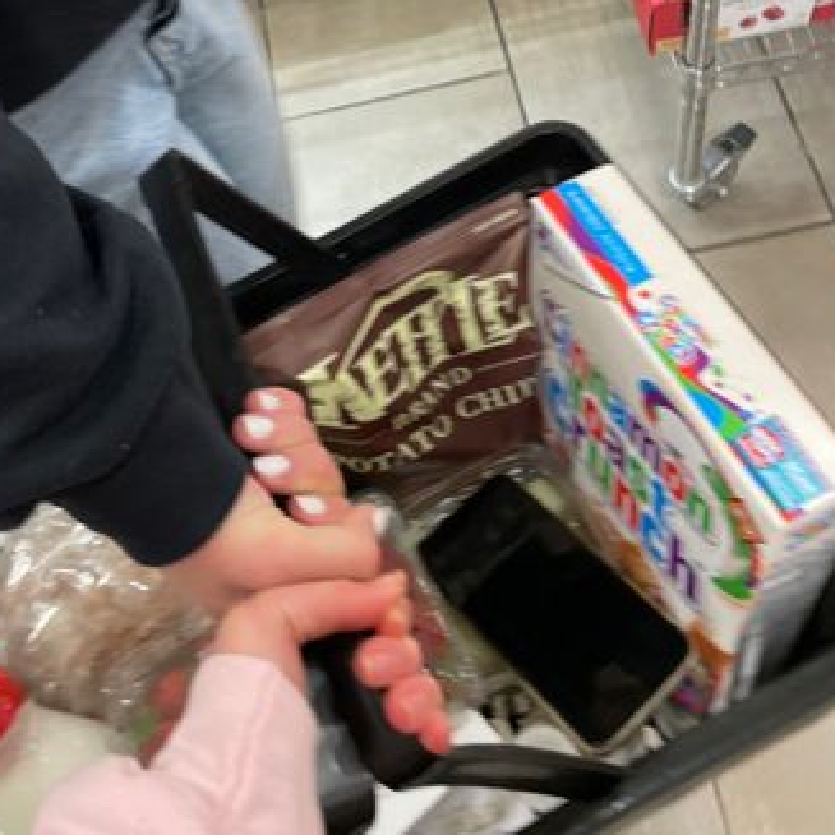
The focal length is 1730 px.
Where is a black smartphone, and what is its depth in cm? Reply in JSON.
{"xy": [555, 614], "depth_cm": 87.6}
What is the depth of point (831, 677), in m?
0.721
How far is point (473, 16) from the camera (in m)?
1.675
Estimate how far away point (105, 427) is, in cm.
61.7
